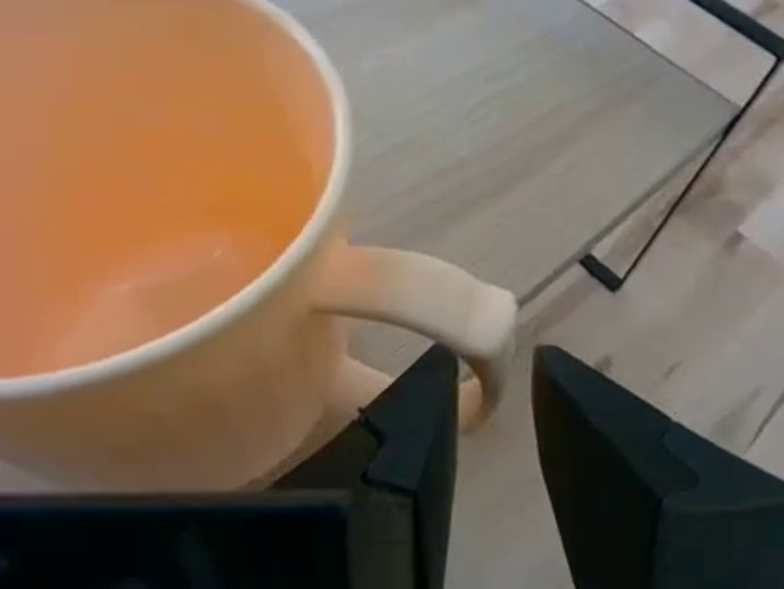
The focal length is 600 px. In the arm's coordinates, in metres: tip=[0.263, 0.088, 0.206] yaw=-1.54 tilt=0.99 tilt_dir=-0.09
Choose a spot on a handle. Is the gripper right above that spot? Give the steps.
Handle: pixel (396, 287)
Where the gripper would land: (497, 369)
Error right in the image ~ -0.020 m
Error up in the image ~ 0.006 m
Image right, in the arm's axes = (cos(yaw), sin(yaw)) = (cos(-1.54), sin(-1.54)) = (0.031, -1.000)
Image up, in the arm's axes = (-sin(yaw), cos(yaw)) = (1.000, 0.031)
Move = error right * image right + error up * image up = -0.020 * (0.031, -1.000) + 0.006 * (1.000, 0.031) = (0.005, 0.020) m
Target = tip + move = (0.263, 0.088) + (0.005, 0.020) = (0.268, 0.108) m
Length of the move = sqrt(0.005**2 + 0.020**2) = 0.021 m
Lined up (within 0.02 m)? 0.021 >= 0.02, so no
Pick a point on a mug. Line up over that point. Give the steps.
Mug: pixel (108, 275)
Where the gripper would land: (497, 369)
Error right in the image ~ -0.088 m
Error up in the image ~ 0.037 m
Image right, in the arm's axes = (cos(yaw), sin(yaw)) = (cos(-1.54), sin(-1.54)) = (0.031, -1.000)
Image up, in the arm's axes = (-sin(yaw), cos(yaw)) = (1.000, 0.031)
Move = error right * image right + error up * image up = -0.088 * (0.031, -1.000) + 0.037 * (1.000, 0.031) = (0.034, 0.089) m
Target = tip + move = (0.263, 0.088) + (0.034, 0.089) = (0.297, 0.177) m
Length of the move = sqrt(0.034**2 + 0.089**2) = 0.095 m
Lined up already (within 0.02 m)? 0.095 >= 0.02, so no
